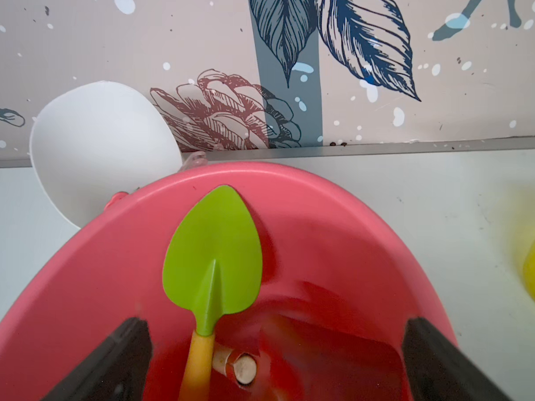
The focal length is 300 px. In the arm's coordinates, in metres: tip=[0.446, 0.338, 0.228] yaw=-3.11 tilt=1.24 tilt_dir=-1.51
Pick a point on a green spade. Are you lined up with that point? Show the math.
Green spade: at (214, 254)
Spot straight below the gripper: (295, 392)
Offset right in the picture ≈ -0.056 m
Offset up in the picture ≈ 0.079 m
Picture right, in the arm's axes = (cos(yaw), sin(yaw)) = (cos(-3.11), sin(-3.11)) = (-1.000, -0.032)
Picture up, in the arm's axes = (-sin(yaw), cos(yaw)) = (0.032, -1.000)
Move = offset right × picture right + offset up × picture up = -0.056 × (-1.000, -0.032) + 0.079 × (0.032, -1.000) = (0.059, -0.077) m
Target = tip + move = (0.446, 0.338) + (0.059, -0.077) = (0.505, 0.261) m
Distance to move = √(0.059² + (-0.077)²) = 0.097 m
Lined up (within 0.02 m)? 0.097 ≥ 0.02, so no
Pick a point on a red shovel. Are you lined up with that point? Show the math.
Red shovel: at (329, 359)
Spot straight below the gripper: (295, 392)
Offset right in the picture ≈ 0.020 m
Offset up in the picture ≈ 0.013 m
Picture right, in the arm's axes = (cos(yaw), sin(yaw)) = (cos(-3.11), sin(-3.11)) = (-1.000, -0.032)
Picture up, in the arm's axes = (-sin(yaw), cos(yaw)) = (0.032, -1.000)
Move = offset right × picture right + offset up × picture up = 0.020 × (-1.000, -0.032) + 0.013 × (0.032, -1.000) = (-0.020, -0.014) m
Target = tip + move = (0.446, 0.338) + (-0.020, -0.014) = (0.426, 0.324) m
Distance to move = √((-0.020)² + (-0.014)²) = 0.024 m
Lined up (within 0.02 m)? 0.024 ≥ 0.02, so no
